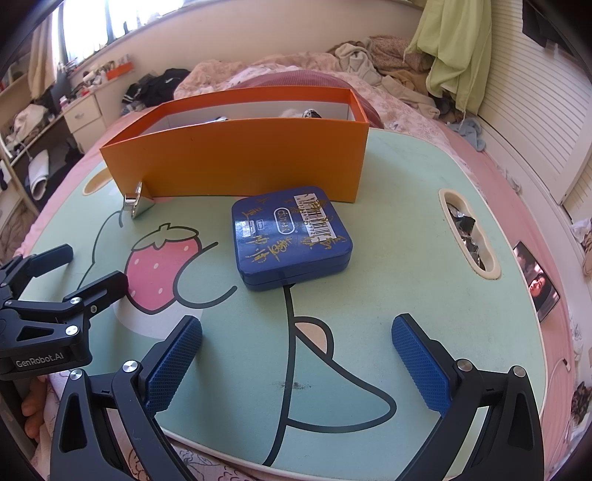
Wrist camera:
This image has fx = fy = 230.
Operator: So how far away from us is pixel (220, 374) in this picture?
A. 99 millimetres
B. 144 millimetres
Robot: A
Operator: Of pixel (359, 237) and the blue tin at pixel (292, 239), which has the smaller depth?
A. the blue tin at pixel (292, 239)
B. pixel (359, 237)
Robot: A
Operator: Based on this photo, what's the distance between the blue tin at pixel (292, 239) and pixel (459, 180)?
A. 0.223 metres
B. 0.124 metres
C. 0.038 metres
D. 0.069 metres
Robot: A
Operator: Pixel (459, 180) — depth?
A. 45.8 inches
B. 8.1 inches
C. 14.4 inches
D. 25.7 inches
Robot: B
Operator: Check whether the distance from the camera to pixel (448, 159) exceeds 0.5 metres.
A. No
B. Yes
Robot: A
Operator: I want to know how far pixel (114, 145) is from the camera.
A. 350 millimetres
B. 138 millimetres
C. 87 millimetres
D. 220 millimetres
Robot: B
